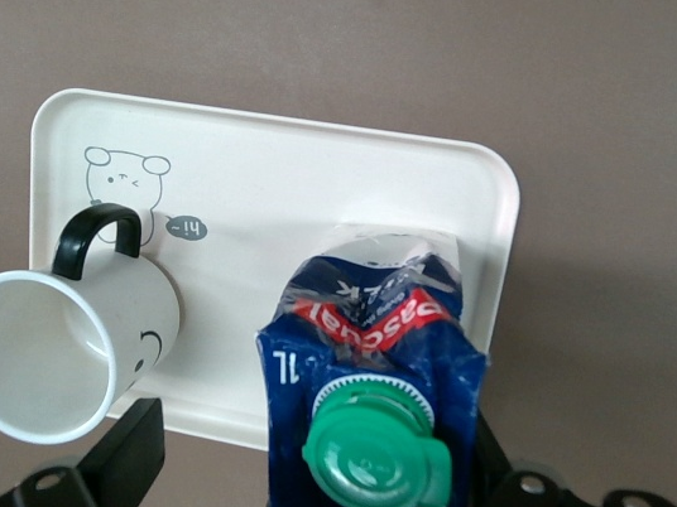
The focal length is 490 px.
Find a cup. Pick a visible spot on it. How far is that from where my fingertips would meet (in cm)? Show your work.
Where the fingertips would meet: at (312, 414), depth ~ 16.4 cm
Cup: at (51, 342), depth ~ 31.2 cm
Ahead = object depth - fingertip depth = 31.2 - 16.4 = 14.8 cm
Right of the fingertips ~ -17.8 cm
Down from the fingertips ~ 0.9 cm
Straight-line distance = sqrt(ahead**2 + right**2 + down**2) = sqrt(14.8**2 + (-17.8)**2 + 0.9**2) = 23.2 cm
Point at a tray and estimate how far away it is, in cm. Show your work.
Pixel: (238, 193)
Edges: (237, 443), (282, 117)
Size in pixels = sqrt((282 - 237)**2 + (443 - 117)**2) = 329 px
Physical size ~ 22.5 cm
Depth = focal length * physical size / size in pixels = 490 * 22.5 / 329 = 33.5 cm
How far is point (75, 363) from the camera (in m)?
0.313
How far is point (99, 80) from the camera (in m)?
0.313
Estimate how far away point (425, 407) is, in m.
0.131
